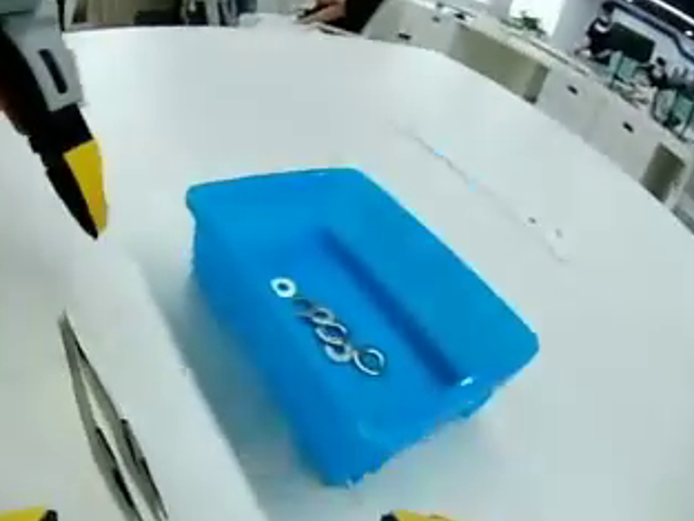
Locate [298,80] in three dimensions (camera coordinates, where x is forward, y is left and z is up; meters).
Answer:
(0.627, 0.058, 0.253)

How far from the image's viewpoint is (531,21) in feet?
16.853

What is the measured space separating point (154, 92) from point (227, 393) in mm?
408

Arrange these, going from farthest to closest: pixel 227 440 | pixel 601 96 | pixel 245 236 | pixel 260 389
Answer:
pixel 601 96 > pixel 245 236 > pixel 260 389 > pixel 227 440

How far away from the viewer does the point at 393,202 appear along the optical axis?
0.939 ft

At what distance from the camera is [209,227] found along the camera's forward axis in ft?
0.749

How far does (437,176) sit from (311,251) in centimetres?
22.8

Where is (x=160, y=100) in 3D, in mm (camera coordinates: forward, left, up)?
(463, 193, 179)

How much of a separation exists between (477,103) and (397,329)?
0.686 m

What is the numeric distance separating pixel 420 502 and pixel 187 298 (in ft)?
0.537

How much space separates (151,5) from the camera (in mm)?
2047

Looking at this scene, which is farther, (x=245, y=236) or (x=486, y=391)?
(x=245, y=236)

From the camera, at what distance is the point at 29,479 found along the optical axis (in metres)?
0.141

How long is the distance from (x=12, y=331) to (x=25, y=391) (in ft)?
0.133

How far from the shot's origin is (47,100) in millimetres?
183

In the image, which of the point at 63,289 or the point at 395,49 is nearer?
the point at 63,289

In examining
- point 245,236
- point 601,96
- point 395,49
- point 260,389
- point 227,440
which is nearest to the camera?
point 227,440

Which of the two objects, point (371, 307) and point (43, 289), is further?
point (371, 307)

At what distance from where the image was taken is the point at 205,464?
17.8cm

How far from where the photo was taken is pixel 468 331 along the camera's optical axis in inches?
9.94

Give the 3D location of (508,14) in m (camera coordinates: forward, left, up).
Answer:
(5.324, -2.294, 3.182)

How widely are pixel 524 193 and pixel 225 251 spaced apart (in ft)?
1.371

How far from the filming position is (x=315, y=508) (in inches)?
7.00
